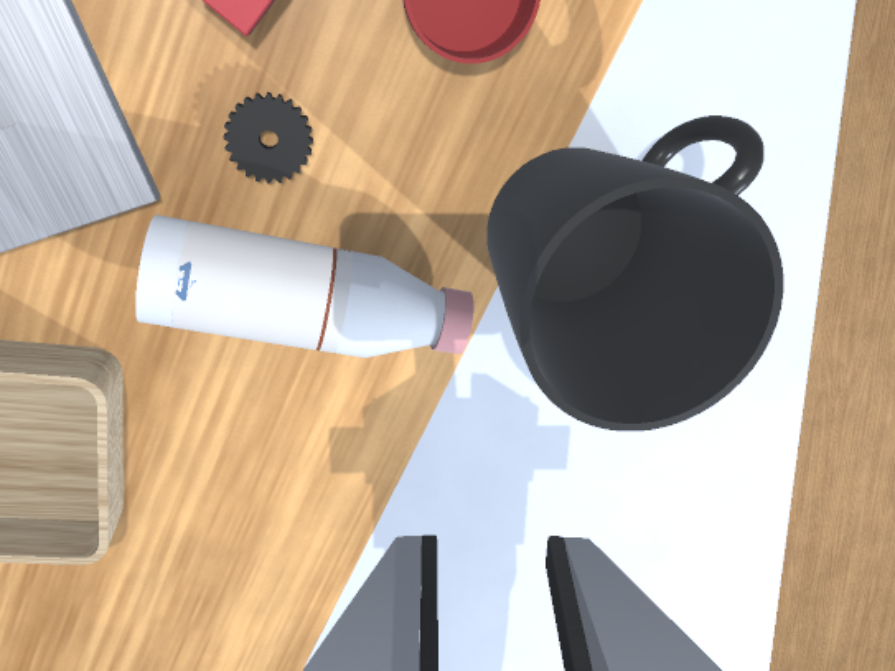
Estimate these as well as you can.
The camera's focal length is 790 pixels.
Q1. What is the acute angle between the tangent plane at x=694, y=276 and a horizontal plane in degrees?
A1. 85°

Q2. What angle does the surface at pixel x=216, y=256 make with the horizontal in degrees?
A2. 46°

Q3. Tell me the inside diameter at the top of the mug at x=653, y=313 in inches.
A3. 3.6 inches

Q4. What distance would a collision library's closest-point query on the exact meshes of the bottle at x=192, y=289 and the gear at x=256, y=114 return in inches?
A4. 0.9 inches

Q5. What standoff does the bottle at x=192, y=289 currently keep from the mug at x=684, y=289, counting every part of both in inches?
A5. 0.5 inches

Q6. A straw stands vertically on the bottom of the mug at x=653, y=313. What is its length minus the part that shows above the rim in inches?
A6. 4.2 inches

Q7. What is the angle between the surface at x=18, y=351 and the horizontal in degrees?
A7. 90°

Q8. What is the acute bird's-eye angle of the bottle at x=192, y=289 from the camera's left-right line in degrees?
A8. 14°

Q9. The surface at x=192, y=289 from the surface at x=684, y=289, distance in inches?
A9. 8.4 inches

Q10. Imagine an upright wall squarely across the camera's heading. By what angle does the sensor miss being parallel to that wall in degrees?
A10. 65°

